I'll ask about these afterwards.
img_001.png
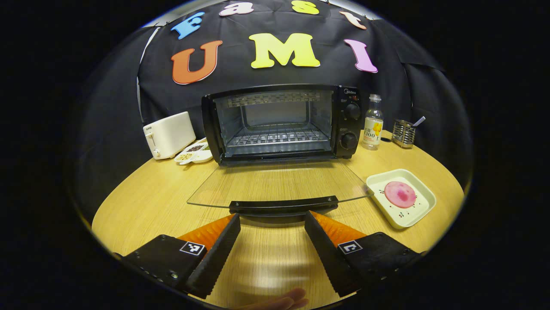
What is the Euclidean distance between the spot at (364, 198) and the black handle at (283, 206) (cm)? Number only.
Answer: 14.6
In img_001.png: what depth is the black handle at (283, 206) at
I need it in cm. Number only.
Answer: 15.0
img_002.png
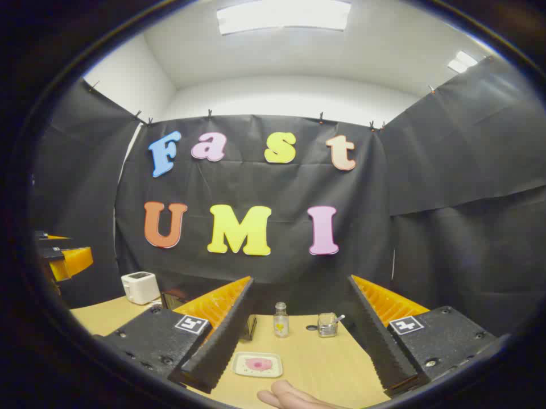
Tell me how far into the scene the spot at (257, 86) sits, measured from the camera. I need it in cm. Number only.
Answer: 130.2
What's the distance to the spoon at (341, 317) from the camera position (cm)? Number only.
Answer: 50.7
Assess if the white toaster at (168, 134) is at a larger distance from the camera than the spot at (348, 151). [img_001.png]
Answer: yes
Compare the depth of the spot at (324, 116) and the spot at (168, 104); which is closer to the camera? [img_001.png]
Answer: spot at (324, 116)
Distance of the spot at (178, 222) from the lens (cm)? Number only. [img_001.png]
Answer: 16.0
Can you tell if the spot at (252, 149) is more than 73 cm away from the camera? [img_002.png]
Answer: yes
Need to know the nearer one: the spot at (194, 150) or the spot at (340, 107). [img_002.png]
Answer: spot at (194, 150)
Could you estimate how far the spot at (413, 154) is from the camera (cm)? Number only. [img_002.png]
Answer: 70.8
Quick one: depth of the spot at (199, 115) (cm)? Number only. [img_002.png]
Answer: 110.3
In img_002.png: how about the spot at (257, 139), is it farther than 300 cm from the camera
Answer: no
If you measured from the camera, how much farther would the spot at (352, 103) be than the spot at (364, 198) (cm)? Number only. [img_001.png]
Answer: 3.9
